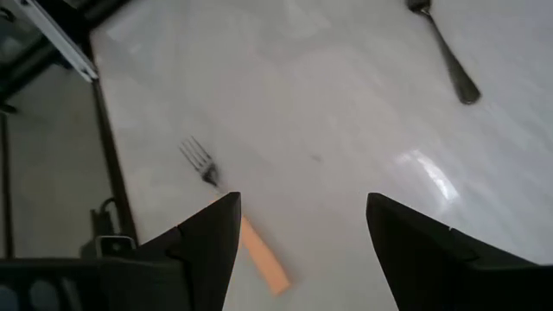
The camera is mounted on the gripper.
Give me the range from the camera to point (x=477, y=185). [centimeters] approx. 23.1 cm
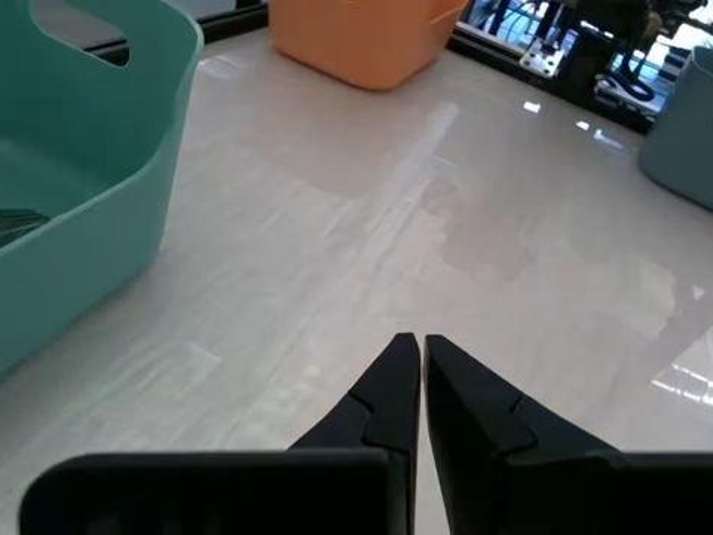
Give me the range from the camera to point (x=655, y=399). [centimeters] approx. 30.5 cm
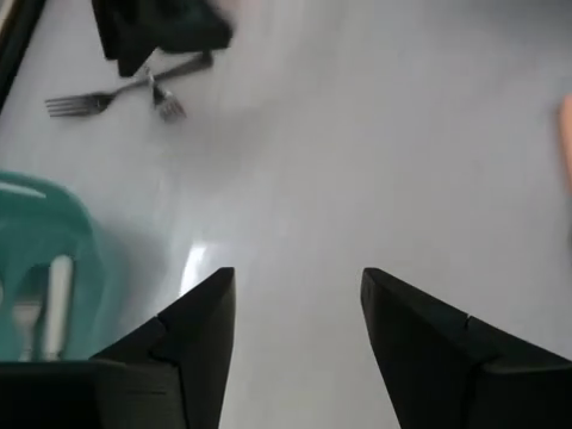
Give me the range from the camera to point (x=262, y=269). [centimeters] approx. 39.1 cm
